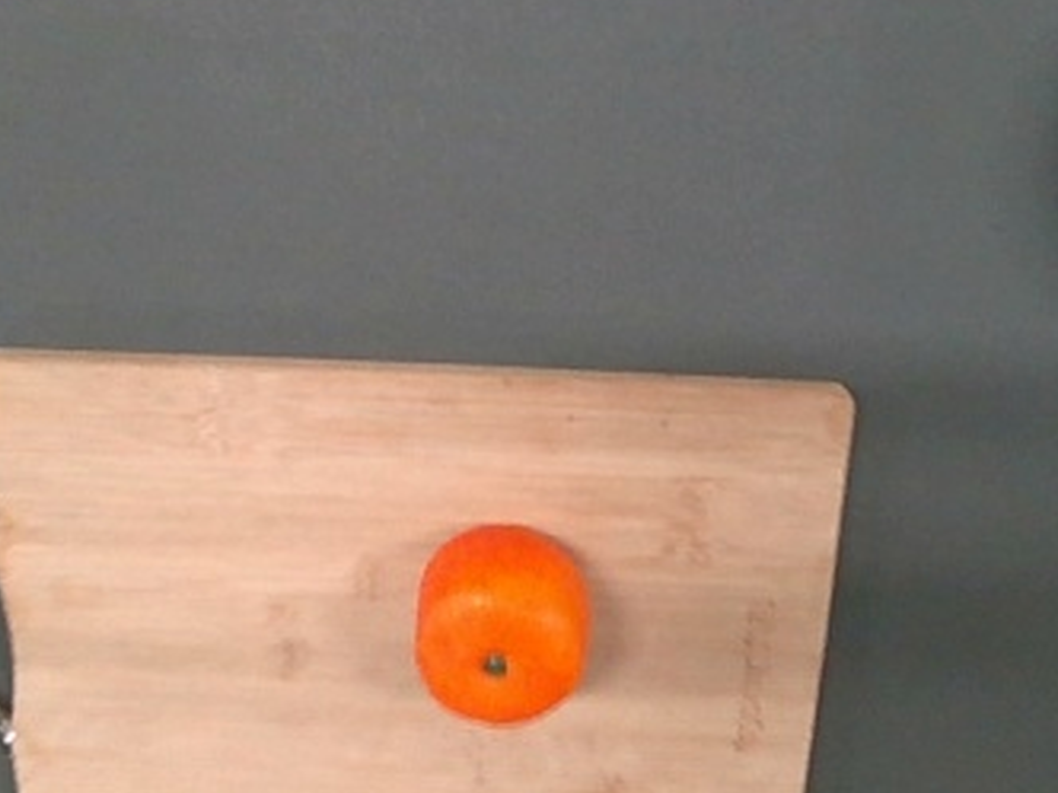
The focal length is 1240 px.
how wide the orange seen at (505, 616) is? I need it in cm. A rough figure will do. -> About 6 centimeters.
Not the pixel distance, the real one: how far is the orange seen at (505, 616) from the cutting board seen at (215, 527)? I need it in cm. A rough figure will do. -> About 13 centimeters.
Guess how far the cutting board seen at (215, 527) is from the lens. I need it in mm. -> About 480 millimeters.
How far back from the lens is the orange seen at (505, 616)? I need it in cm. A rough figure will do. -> About 43 centimeters.
